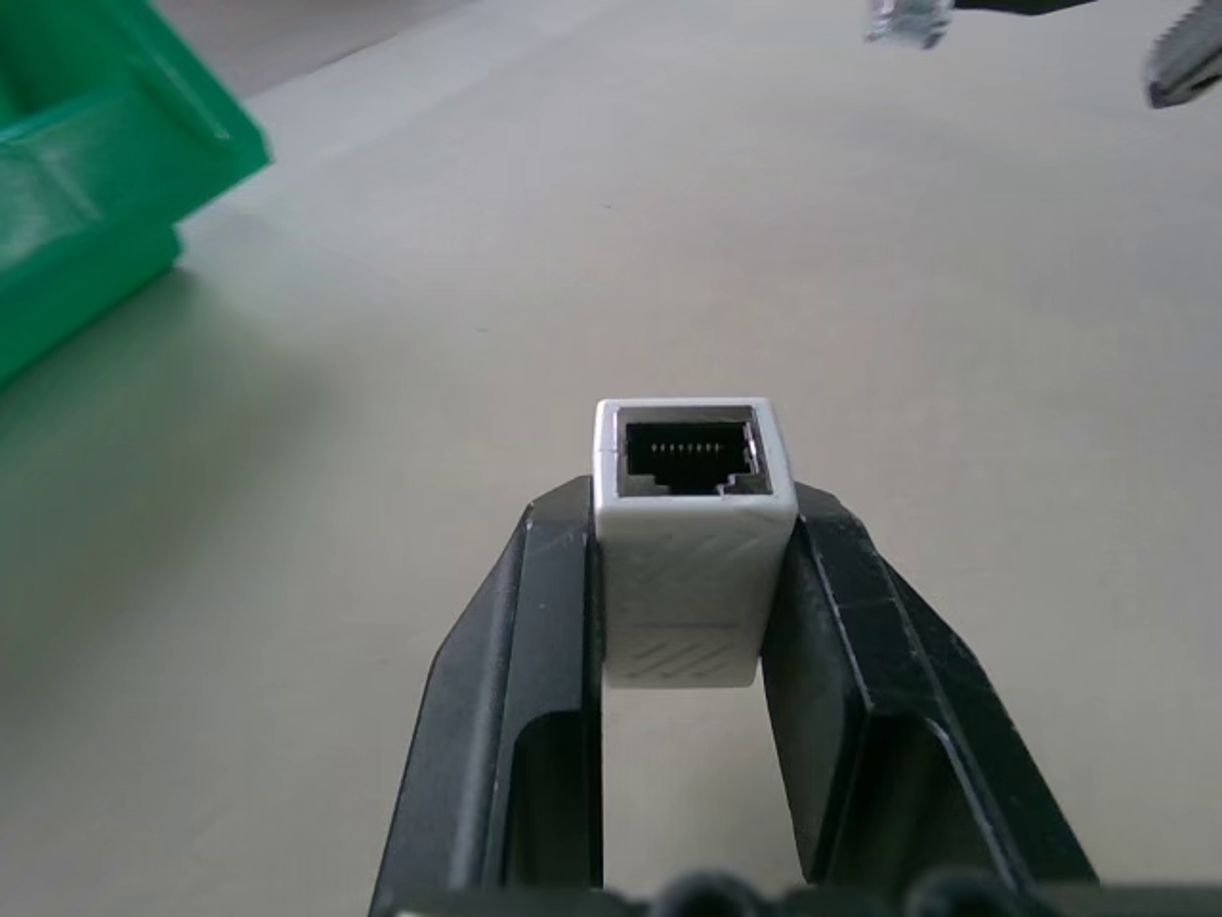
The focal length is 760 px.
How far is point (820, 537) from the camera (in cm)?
7.5
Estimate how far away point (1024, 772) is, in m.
0.057
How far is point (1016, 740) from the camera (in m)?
0.059
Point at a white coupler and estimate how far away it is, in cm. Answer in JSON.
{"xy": [692, 501], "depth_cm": 7.6}
